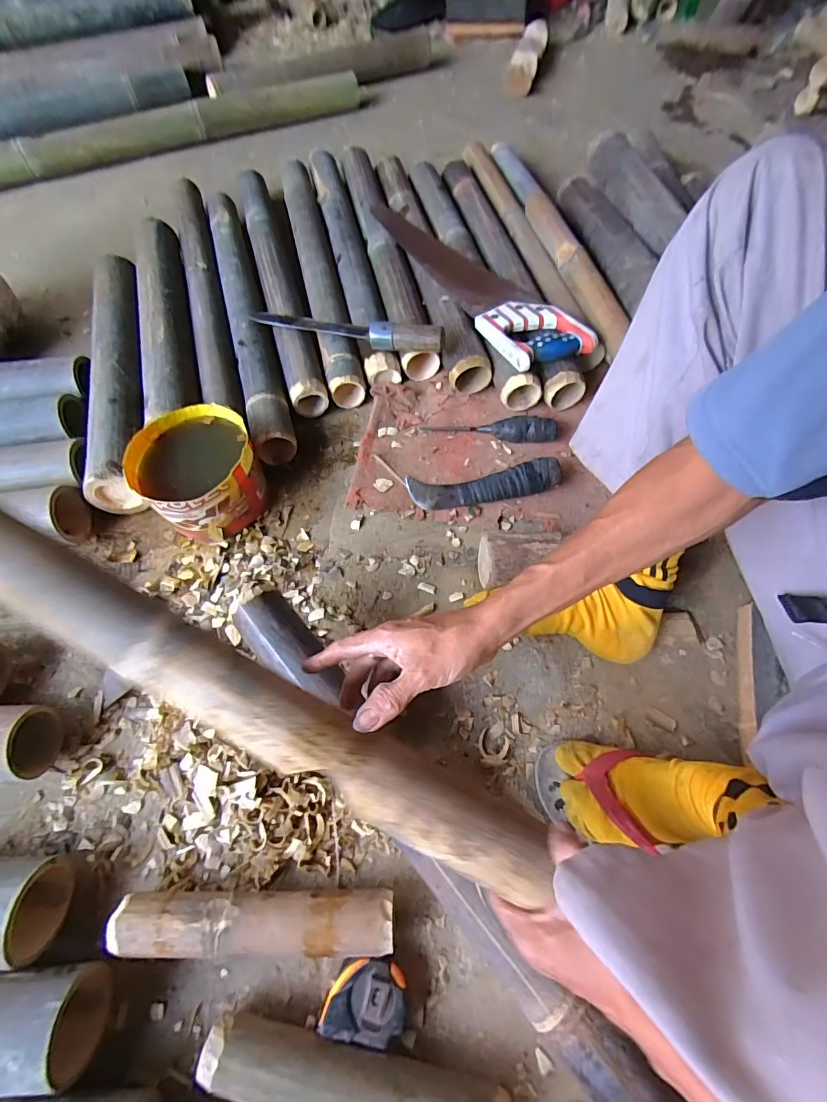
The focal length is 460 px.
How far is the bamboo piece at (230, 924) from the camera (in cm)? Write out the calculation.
Opposite edges: (105, 927), (393, 922)
Physical size parallel to the image plane ≈ 26.9 cm
Apparent size = √((393 − 105)² + (927 − 922)²) = 288 px
Distance = focal length × physical size / apparent size = 460 × 26.9 / 288 = 43.0 cm
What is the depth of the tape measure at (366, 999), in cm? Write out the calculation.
Opposite edges: (369, 958), (369, 1049)
Physical size parallel to the image plane ≈ 8.2 cm
Apparent size = 1049 − 958 = 91 px
Distance = focal length × physical size / apparent size = 460 × 8.2 / 91 = 41.5 cm
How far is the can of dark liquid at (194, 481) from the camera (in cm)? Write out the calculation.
Opposite edges: (122, 472), (263, 472)
Physical size parallel to the image plane ≈ 19.1 cm
Apparent size = 263 − 122 = 141 px
Distance = focal length × physical size / apparent size = 460 × 19.1 / 141 = 62.3 cm
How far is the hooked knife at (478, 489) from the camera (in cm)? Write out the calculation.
Opposite edges: (409, 496), (562, 474)
Physical size parallel to the image plane ≈ 21.4 cm
Apparent size = √((562 − 409)² + (496 − 474)²) = 155 px
Distance = focal length × physical size / apparent size = 460 × 21.4 / 155 = 63.5 cm
